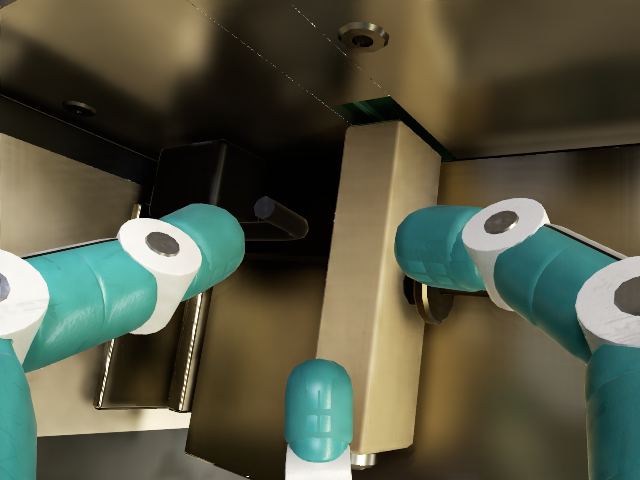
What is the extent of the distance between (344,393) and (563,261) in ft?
0.240

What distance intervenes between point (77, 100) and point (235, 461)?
0.176 metres

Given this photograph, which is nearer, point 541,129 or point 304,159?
point 541,129

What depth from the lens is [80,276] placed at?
84 mm

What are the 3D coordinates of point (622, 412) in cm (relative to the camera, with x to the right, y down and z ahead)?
(3.5, 2.0, 6.2)

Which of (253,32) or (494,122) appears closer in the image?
(253,32)

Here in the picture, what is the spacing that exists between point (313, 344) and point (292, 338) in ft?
0.040

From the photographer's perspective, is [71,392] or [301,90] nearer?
[301,90]

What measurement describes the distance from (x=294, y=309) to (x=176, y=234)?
15.1 cm

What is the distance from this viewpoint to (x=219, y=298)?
28.3 centimetres

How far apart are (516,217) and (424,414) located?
126 millimetres

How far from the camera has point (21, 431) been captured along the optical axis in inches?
2.45

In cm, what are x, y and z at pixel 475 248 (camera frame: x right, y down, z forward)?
(2.9, 0.2, 10.2)

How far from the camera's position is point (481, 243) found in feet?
0.336

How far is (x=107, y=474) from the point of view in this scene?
262mm

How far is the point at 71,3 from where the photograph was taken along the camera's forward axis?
158mm

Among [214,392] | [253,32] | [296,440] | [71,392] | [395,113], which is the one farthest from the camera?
[214,392]

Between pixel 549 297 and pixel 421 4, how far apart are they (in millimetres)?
85

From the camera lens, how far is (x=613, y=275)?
0.079 meters

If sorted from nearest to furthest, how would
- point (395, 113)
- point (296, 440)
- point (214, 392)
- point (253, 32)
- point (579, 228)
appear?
point (296, 440), point (253, 32), point (579, 228), point (395, 113), point (214, 392)

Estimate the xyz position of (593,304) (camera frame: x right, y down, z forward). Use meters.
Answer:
(0.039, 0.009, 0.077)

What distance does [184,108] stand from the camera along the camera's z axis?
0.731 feet

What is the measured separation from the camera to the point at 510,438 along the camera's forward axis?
0.188 m
